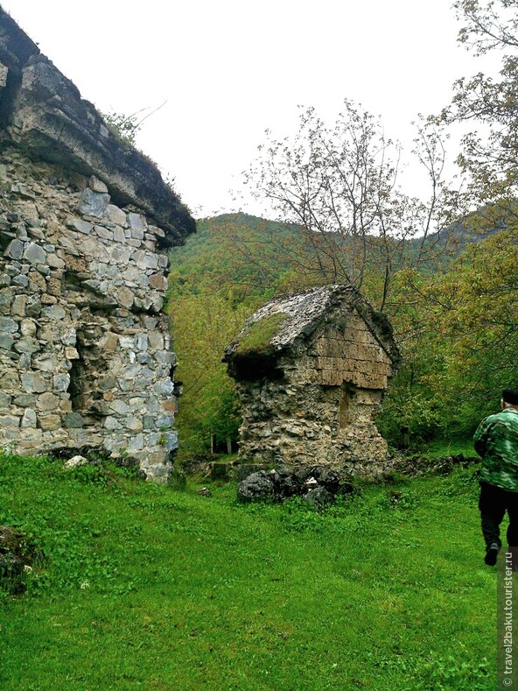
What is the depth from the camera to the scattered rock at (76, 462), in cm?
710.9
